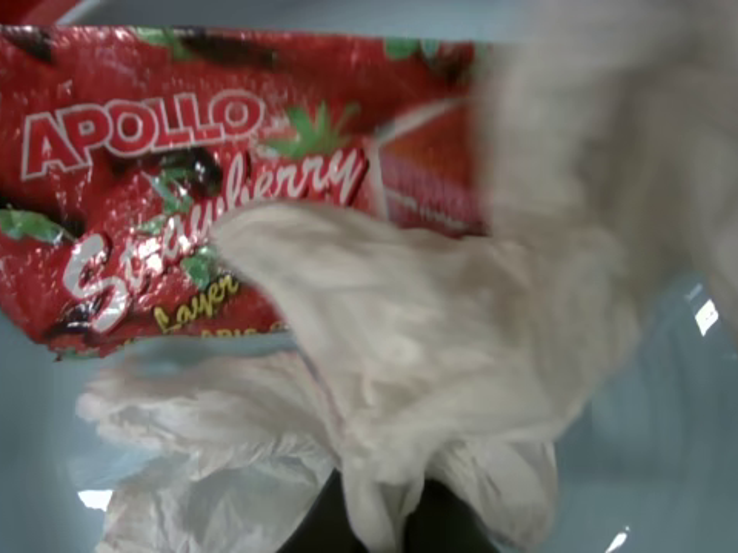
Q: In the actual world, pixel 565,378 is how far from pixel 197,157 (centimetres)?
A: My estimate is 8.4 centimetres.
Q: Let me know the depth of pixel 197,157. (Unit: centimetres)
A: About 9.5 centimetres.
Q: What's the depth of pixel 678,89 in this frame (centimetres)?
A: 10.0 centimetres, roughly.
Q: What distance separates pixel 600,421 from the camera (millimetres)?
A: 111 millimetres from the camera.
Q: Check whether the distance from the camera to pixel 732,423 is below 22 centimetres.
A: Yes
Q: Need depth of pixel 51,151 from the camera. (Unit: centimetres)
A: It's about 9.0 centimetres away.
